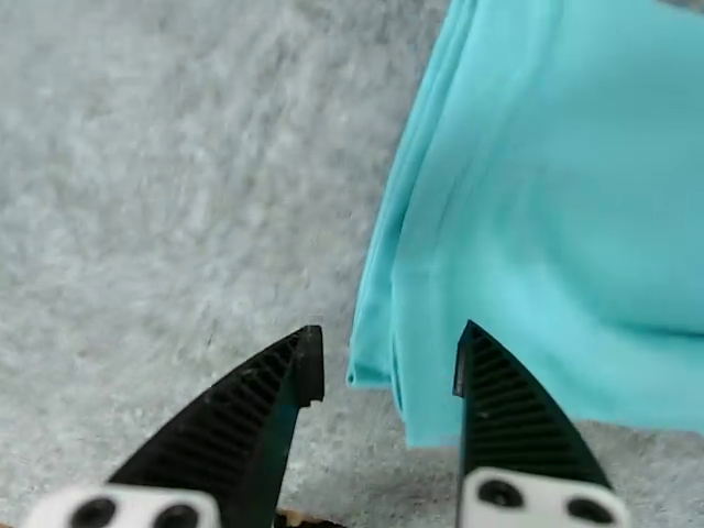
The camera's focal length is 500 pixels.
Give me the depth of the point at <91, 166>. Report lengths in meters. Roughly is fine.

0.14 m

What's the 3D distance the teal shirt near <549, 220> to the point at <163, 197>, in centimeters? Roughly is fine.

12 cm

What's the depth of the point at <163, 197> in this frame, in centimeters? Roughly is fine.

15 cm

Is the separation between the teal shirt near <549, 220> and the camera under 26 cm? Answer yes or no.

Yes

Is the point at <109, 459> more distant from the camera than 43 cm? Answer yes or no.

No

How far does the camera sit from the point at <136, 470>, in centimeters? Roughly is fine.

8 cm

